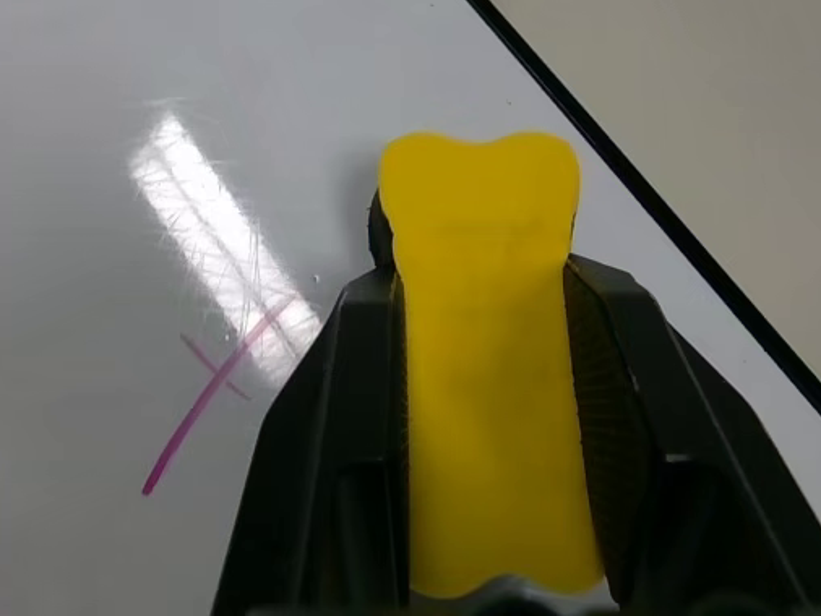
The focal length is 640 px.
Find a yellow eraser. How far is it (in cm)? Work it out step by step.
Pixel: (487, 373)
Endpoints: (477, 143), (502, 575)
Size in pixels = sqrt((502 - 477)^2 + (575 - 143)^2) = 433 px
Physical size: about 6.1 cm
Distance from the camera = focal length * physical size / size in pixels = 640 * 6.1 / 433 = 9.0 cm
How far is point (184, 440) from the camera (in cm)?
9.5
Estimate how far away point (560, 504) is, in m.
0.08
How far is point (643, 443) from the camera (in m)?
0.06
